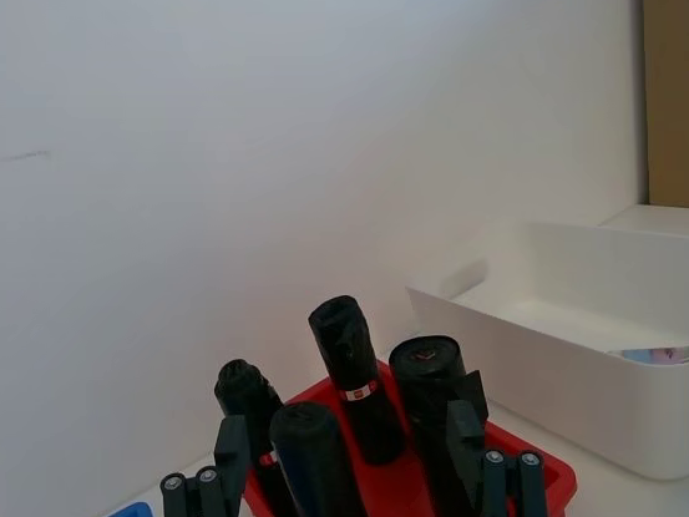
the point at (170, 500) range from camera: 150 mm
camera range to the point at (233, 270): 512 mm
sensor-to-point at (565, 273) distance: 584 mm
front-most of the point at (322, 9), the point at (333, 379): the point at (333, 379)
distance camera to the point at (511, 469): 158 mm
